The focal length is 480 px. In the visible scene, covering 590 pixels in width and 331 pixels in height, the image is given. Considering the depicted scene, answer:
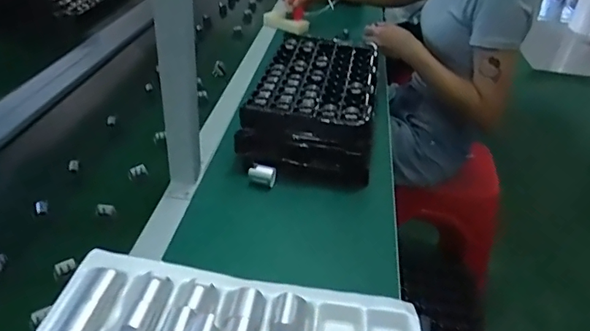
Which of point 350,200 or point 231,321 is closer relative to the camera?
point 231,321

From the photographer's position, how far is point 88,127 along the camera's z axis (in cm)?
83.1

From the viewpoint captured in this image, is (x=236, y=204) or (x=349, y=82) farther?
(x=349, y=82)

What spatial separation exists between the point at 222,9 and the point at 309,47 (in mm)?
598

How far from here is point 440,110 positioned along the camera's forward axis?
119.3cm

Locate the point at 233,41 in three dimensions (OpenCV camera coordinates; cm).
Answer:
(-16.3, -32.9, 125.5)

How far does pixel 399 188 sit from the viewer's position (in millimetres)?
1246

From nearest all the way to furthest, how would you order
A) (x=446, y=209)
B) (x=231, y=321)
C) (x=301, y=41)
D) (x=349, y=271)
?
1. (x=231, y=321)
2. (x=349, y=271)
3. (x=301, y=41)
4. (x=446, y=209)

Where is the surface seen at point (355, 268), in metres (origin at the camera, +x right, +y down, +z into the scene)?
(0.090, 0.154, 0.711)

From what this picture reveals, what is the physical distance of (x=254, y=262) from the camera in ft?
2.448

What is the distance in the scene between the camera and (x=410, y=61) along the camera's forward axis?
1118 millimetres

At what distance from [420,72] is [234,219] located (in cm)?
61.6

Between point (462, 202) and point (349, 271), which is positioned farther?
point (462, 202)

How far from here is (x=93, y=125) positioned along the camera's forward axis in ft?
2.736

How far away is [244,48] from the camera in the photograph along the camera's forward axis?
1221 millimetres

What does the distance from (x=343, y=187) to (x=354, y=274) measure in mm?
134

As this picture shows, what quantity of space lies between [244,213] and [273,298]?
313 millimetres

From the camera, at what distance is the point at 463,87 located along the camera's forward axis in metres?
1.050

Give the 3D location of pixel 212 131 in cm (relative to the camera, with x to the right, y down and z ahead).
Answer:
(-14.8, -6.1, 85.7)

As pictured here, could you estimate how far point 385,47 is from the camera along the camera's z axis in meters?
1.134

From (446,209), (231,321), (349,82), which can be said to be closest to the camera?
(231,321)

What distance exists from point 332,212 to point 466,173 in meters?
0.666

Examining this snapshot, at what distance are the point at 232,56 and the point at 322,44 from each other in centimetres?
24.1
